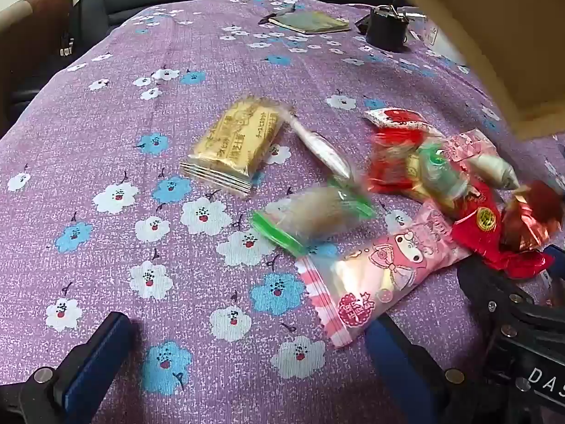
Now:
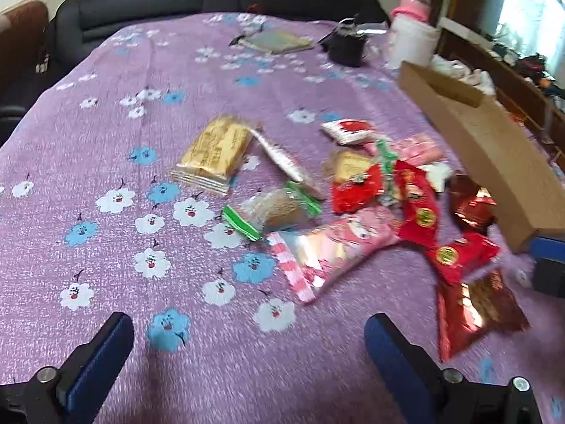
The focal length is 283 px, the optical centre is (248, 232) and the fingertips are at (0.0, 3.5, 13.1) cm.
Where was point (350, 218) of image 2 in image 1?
[400, 234]
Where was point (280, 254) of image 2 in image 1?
[310, 285]
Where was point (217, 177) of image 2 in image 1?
[237, 172]
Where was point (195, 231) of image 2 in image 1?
[205, 241]
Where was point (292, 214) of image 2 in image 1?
[332, 220]
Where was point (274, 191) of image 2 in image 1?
[308, 191]
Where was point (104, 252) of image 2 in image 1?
[96, 262]
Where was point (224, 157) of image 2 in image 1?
[247, 148]
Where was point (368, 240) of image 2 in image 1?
[421, 263]
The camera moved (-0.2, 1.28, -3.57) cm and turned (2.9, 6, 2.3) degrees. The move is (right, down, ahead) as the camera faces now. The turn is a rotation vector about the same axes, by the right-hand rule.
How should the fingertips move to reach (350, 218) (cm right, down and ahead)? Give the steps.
In image 1: (400, 234)
Lens distortion: significant, but it mostly cancels in the depth
Corrected for the turn = (400, 234) rotated by (-2.9, -6, -2.3) degrees = (364, 243)
Shift in y = 243 - 218 = 25 px
Pixels from centre = 243 - 232 = 11 px
Depth = (focal length * move down - pixels from centre * move ahead) / shift = (283 * 1.28 - 11 * (-3.57)) / 25 = (362.24 - (-39.27)) / 25 = 401.51 / 25 = 16.1 cm
Right of the camera: about 6.0 cm
Down from the camera: about -0.9 cm
From the fingertips = (right, down, depth) - fingertips = (6.0, -0.9, 16.1) - (0.0, 3.5, 13.1) = (6.0, -4.4, 3.0) cm
Is that point where the fingertips would close? no
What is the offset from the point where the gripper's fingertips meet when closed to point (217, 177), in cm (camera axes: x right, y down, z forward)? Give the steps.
In image 1: (237, 172)
Lens distortion: small
Corrected for the turn = (237, 172) rotated by (-2.9, -6, -2.3) degrees = (205, 187)
Shift in x = 205 - 217 = -12 px
Pixels from centre = 205 - 248 = -43 px
Depth = (focal length * move right - pixels from centre * move ahead) / shift = (283 * (-0.2) - (-43) * (-3.57)) / (-12) = (-56.6 - 153.51) / (-12) = -210.11 / (-12) = 17.5 cm
Right of the camera = (x - centre x) * depth / focal length = (217 - 248) * 17.5 / 283 = -1.9 cm
Down from the camera = (y - centre y) * depth / focal length = (177 - 232) * 17.5 / 283 = -3.4 cm
From the fingertips = (right, down, depth) - fingertips = (-1.9, -3.4, 17.5) - (0.0, 3.5, 13.1) = (-1.9, -6.9, 4.4) cm
Is that point where the fingertips would close? no
